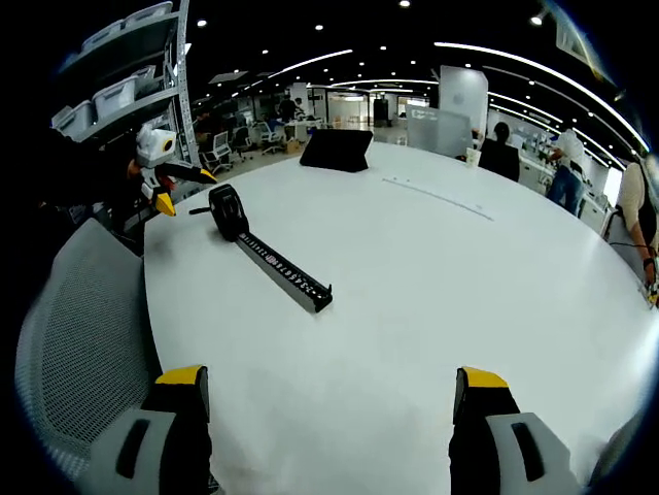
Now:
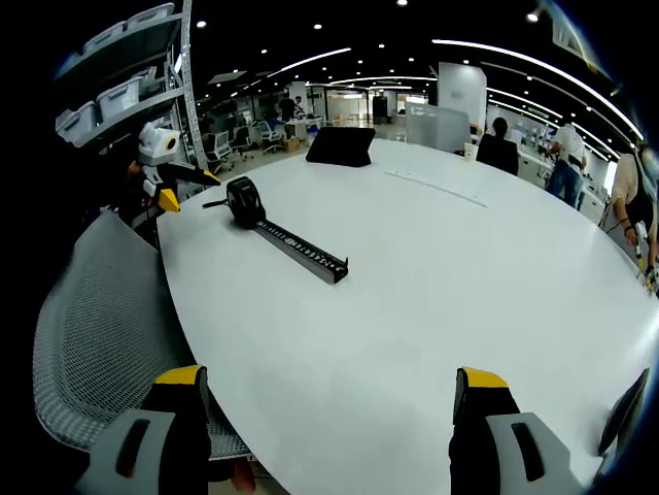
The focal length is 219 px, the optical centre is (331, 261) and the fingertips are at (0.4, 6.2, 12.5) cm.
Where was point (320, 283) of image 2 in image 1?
[301, 310]
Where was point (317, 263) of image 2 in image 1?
[298, 288]
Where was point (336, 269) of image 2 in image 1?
[318, 296]
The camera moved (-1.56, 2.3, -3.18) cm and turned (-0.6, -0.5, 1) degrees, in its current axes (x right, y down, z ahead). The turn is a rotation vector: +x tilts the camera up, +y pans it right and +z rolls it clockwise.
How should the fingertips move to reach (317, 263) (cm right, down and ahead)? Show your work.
Match in image 1: (298, 288)
Lens distortion: small
Without the rotation = (298, 288) rotated by (0.6, 0.5, -1) degrees = (300, 286)
Shift in y = 286 - 263 = 23 px
Pixels from centre = 286 - 261 = 25 px
Depth = (focal length * move down - pixels from centre * move ahead) / shift = (219 * 2.3 - 25 * (-3.18)) / 23 = (503.7 - (-79.5)) / 23 = 583.2 / 23 = 25.4 cm
Right of the camera = (x - centre x) * depth / focal length = (317 - 331) * 25.4 / 219 = -1.6 cm
Down from the camera = (y - centre y) * depth / focal length = (263 - 261) * 25.4 / 219 = 0.2 cm
Offset = (right, down, depth) - fingertips = (-1.6, 0.2, 25.4) - (0.4, 6.2, 12.5) = (-2.0, -6.0, 12.9) cm
Would closing now pinch that exact spot? no
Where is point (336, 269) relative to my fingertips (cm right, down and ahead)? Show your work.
Match in image 1: (318, 296)
Lens distortion: small
Without the rotation = (318, 296) rotated by (0.6, 0.5, -1) degrees = (321, 294)
Shift in y = 294 - 269 = 25 px
Pixels from centre = 294 - 261 = 33 px
Depth = (focal length * move down - pixels from centre * move ahead) / shift = (219 * 2.3 - 33 * (-3.18)) / 25 = (503.7 - (-104.94)) / 25 = 608.64 / 25 = 24.3 cm
Right of the camera = (x - centre x) * depth / focal length = (336 - 331) * 24.3 / 219 = 0.6 cm
Down from the camera = (y - centre y) * depth / focal length = (269 - 261) * 24.3 / 219 = 0.9 cm
Offset = (right, down, depth) - fingertips = (0.6, 0.9, 24.3) - (0.4, 6.2, 12.5) = (0.2, -5.3, 11.8) cm
Would closing now pinch that exact spot? no
